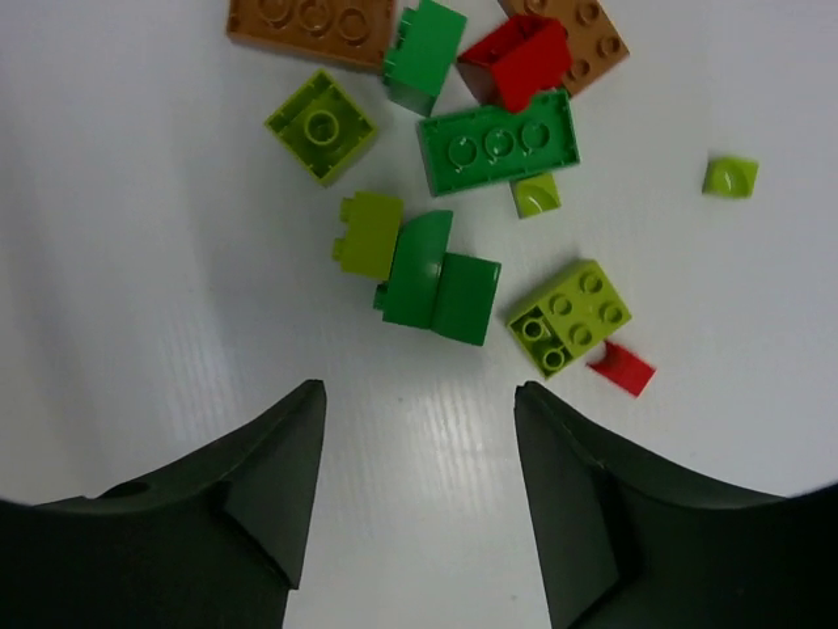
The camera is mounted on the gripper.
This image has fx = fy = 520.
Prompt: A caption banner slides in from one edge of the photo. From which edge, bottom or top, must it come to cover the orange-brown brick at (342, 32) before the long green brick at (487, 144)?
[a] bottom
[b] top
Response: [b]

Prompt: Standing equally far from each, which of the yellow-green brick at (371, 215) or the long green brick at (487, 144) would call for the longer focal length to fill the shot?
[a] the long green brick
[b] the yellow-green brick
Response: [b]

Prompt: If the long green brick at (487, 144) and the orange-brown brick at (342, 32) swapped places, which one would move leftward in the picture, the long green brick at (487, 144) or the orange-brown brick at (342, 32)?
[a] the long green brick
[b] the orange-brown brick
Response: [a]

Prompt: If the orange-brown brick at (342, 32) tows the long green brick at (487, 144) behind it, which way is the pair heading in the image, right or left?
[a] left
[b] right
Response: [a]

